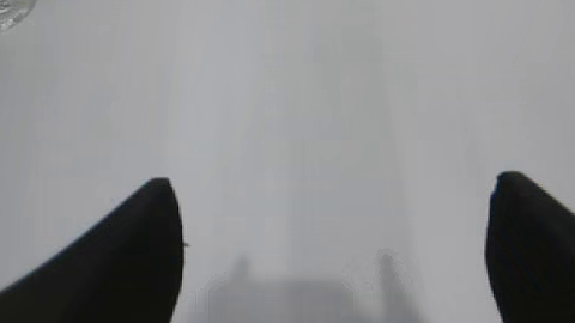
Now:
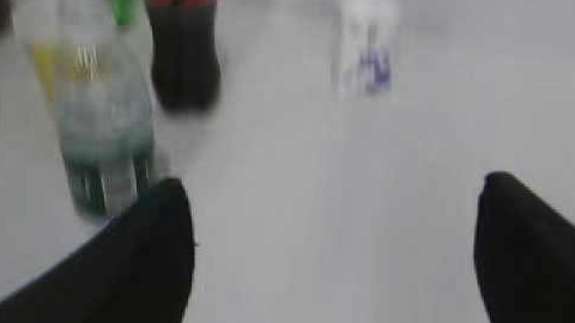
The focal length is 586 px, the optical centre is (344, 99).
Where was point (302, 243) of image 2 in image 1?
[199, 0]
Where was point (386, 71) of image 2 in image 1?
out of view
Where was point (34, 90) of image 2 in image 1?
out of view
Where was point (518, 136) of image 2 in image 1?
out of view
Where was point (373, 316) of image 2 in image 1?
[286, 48]
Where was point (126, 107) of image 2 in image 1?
out of view
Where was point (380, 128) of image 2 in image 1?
out of view
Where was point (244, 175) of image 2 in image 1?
out of view
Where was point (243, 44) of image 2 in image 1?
out of view
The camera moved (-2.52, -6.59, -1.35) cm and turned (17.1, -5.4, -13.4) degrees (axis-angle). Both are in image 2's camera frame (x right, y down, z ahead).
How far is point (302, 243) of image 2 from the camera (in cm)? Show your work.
Match in image 1: (199, 0)
Lens distortion: small
Without the rotation = (199, 0) rotated by (-17.1, 5.4, 13.4) degrees = (264, 151)
Disparity in y = 151 - 243 = -92 px
Pixels from centre = 151 - 99 = 52 px
Depth = (focal length * move down - pixels from centre * move ahead) / disparity = (586 * (-6.59) - 52 * (-1.35)) / (-92) = (-3861.74 - (-70.2)) / (-92) = -3791.54 / (-92) = 41.2 cm
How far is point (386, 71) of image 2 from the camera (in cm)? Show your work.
Match in image 1: out of view, so can't triangulate
Depth ≈ 55.4 cm
